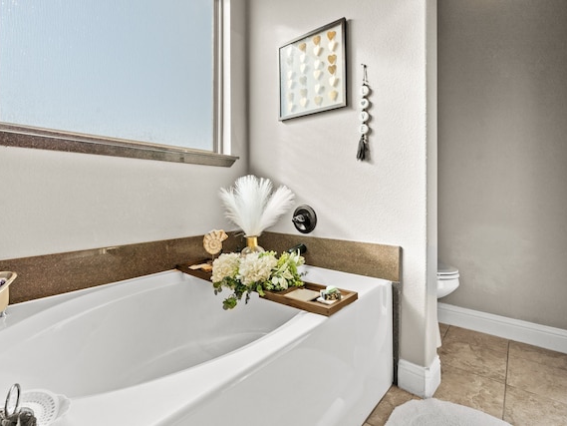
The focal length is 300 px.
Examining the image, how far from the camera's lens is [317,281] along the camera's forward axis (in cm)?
152

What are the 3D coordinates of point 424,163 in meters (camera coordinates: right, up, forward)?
(0.63, 0.22, 1.32)

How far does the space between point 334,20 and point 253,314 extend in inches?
62.7

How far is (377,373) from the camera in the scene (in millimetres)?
1274

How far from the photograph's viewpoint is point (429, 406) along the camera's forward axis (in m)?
1.27

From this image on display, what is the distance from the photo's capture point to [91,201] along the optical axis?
1.32 m

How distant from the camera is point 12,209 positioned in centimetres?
112

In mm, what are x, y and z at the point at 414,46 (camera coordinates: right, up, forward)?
(588, 749, 1330)

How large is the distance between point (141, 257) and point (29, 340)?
581 millimetres

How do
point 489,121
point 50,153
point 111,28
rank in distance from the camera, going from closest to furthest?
1. point 50,153
2. point 111,28
3. point 489,121

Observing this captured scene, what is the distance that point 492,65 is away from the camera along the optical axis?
6.61ft

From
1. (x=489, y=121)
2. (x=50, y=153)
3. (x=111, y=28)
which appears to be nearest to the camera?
(x=50, y=153)

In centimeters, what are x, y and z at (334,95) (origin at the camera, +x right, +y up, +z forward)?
(27, 63, 159)

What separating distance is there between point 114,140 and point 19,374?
39.4 inches

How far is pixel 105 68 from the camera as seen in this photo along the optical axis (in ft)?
4.69

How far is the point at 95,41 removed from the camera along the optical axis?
4.57 ft

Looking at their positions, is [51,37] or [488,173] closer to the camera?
[51,37]

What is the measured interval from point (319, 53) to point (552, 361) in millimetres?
2160

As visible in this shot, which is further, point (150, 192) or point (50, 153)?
point (150, 192)

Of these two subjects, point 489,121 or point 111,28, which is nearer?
point 111,28

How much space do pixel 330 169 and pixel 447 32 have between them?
1.57 metres

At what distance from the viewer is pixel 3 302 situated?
1.00 metres

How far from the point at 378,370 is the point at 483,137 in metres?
1.74
